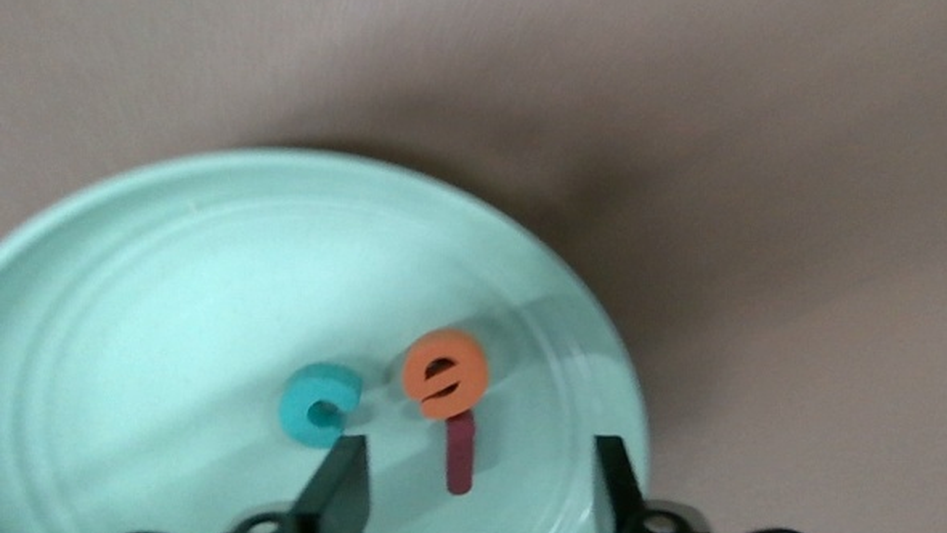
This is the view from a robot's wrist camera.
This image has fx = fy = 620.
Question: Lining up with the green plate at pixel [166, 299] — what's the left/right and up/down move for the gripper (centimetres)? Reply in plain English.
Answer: Needs 8.9 centimeters left and 4.2 centimeters up to point at the green plate at pixel [166, 299].

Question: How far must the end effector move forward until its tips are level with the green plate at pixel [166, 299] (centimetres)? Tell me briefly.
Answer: 1.3 centimeters more.

